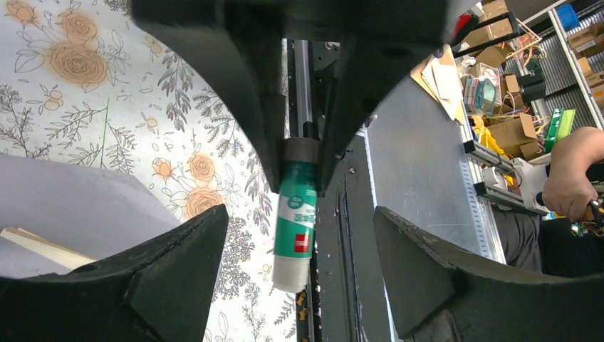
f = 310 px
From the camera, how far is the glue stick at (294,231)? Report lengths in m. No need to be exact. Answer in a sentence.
Looking through the camera, the glue stick at (294,231) is about 0.15 m away.
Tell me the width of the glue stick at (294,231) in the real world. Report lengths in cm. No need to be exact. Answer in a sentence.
Measured across, the glue stick at (294,231) comes to 2 cm.
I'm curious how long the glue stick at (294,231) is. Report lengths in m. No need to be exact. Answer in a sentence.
Measured end to end, the glue stick at (294,231) is approximately 0.08 m.
